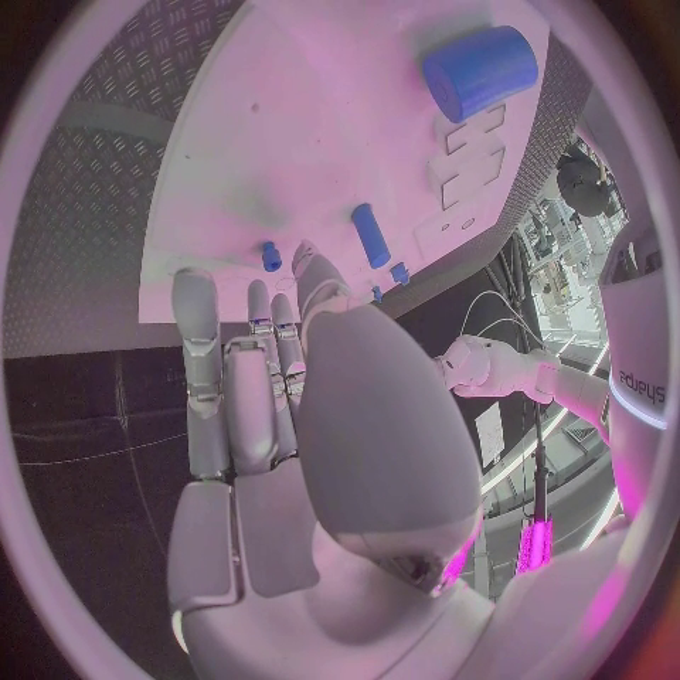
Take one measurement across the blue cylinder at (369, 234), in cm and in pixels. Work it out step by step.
Actual size ≈ 4.3 cm
Edges: (358, 205), (382, 265)
Size in the image = √((382 - 358)² + (265 - 205)²) = 65 px
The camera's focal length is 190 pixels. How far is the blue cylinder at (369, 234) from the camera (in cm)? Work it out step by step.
Distance = focal length · actual size / size in the image = 190 · 4.3 / 65 = 12.6 cm
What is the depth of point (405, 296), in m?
0.519
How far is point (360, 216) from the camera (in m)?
0.133
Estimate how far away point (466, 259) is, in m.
0.402
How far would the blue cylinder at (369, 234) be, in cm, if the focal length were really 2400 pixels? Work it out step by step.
Distance = focal length · actual size / size in the image = 2400 · 4.3 / 65 = 158.8 cm
